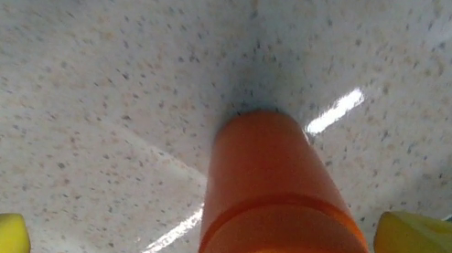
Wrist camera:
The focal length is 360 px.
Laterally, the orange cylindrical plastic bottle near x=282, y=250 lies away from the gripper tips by 2.0 cm right.
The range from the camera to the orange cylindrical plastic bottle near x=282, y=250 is 8.7 cm.
